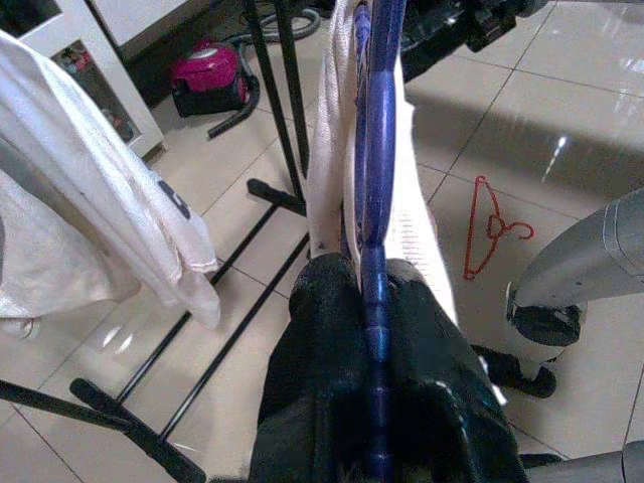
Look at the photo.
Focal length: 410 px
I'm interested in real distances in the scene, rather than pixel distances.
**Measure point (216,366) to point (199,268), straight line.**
48.3 centimeters

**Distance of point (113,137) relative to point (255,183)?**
79.5 centimeters

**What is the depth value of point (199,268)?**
53.1 centimeters

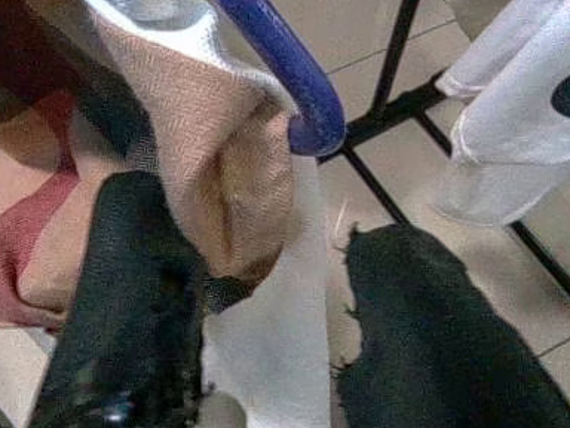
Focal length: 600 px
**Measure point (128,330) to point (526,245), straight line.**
91.1 centimeters

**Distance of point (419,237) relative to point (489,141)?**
33.9 centimeters

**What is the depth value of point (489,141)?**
40.4 centimeters

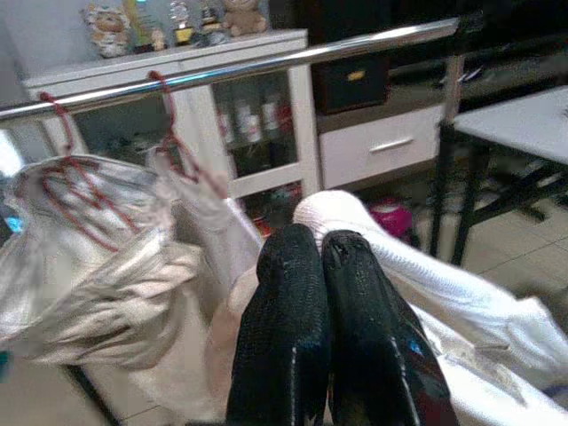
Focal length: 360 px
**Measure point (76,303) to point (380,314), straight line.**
40.3 centimeters

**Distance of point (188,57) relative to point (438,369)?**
100.4 centimeters

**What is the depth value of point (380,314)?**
6.4 centimeters

